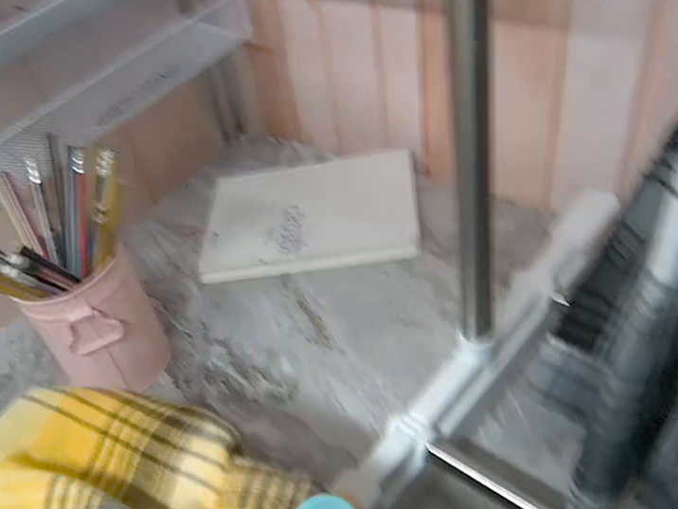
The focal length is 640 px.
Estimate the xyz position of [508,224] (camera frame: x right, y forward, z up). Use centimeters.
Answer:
(15.7, 61.4, 2.2)

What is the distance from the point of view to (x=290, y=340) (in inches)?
21.64

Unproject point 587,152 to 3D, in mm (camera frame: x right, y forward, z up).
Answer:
(227, 613, 83)

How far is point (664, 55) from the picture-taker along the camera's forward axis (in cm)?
53.4

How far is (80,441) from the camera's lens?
33.1 cm

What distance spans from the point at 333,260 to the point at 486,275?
8.98 inches

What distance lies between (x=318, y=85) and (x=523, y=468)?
0.473 m

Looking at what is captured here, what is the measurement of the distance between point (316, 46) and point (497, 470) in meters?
0.475

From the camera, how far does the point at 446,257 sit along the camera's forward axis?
23.41 inches

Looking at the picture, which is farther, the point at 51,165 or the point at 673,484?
the point at 51,165

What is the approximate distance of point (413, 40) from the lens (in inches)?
25.52

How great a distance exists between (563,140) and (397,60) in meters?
0.179

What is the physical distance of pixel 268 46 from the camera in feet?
2.503

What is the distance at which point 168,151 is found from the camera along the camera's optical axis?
76.6 cm

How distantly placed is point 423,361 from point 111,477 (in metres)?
0.268

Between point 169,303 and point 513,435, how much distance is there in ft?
1.136

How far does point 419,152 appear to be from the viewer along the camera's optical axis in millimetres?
715

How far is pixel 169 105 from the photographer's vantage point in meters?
0.753

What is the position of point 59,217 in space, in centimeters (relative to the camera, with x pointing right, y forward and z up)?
(-22.4, 50.9, 2.4)

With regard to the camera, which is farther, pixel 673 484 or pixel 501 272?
pixel 501 272
